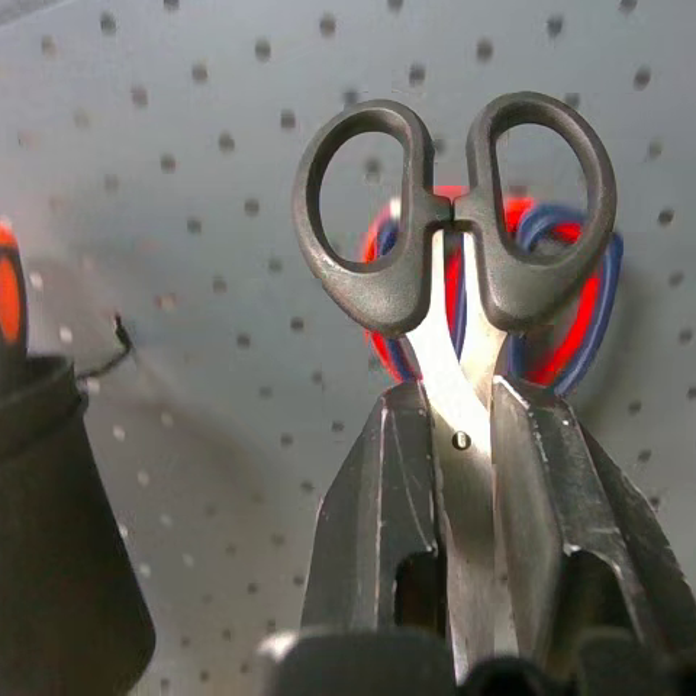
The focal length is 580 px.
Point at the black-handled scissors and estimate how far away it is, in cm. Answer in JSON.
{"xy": [522, 286], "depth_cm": 9.5}
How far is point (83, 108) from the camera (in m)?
0.230
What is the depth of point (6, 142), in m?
0.238
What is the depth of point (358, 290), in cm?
9.8
